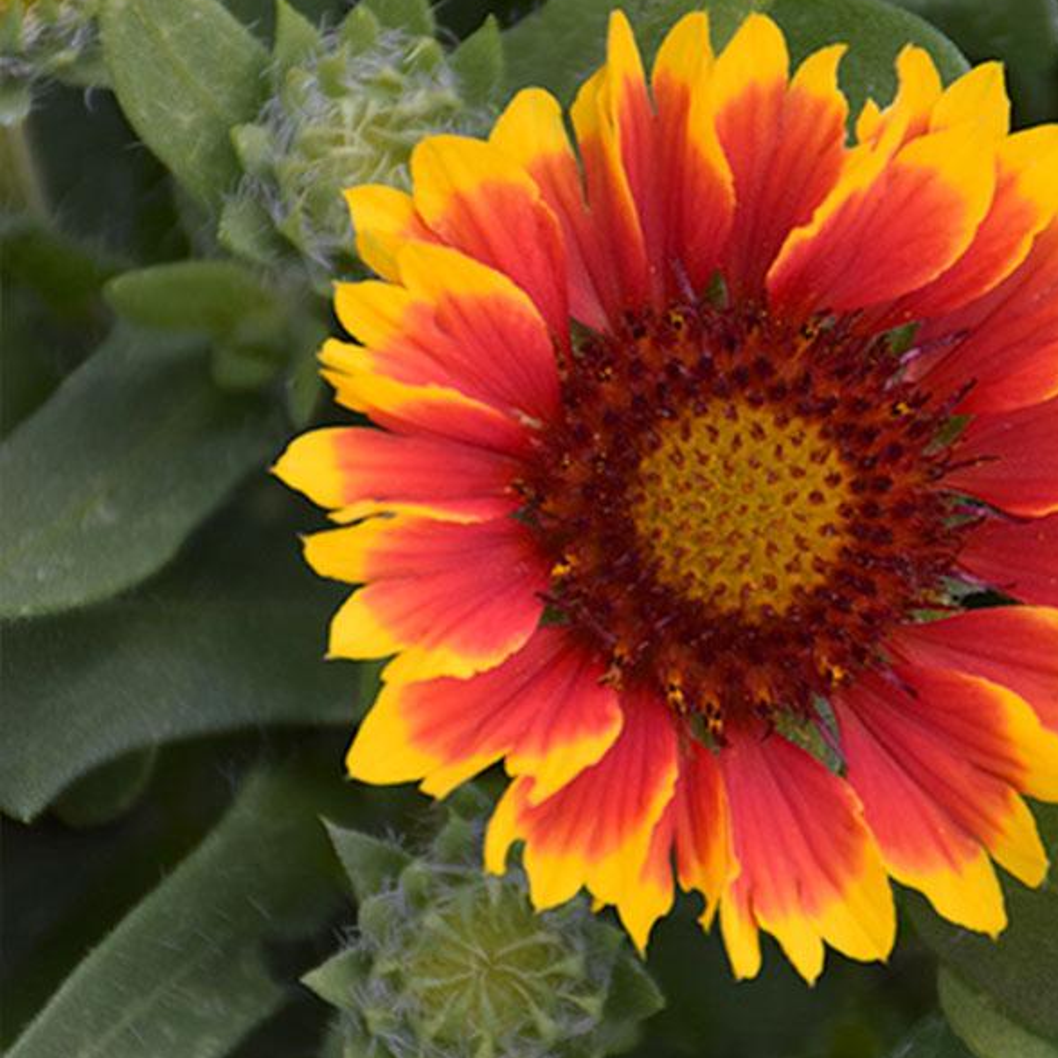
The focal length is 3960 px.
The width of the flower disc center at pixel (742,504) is 0.033 metres.
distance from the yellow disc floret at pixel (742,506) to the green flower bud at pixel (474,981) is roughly 0.042 metres
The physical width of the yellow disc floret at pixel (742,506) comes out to 0.016 metres.
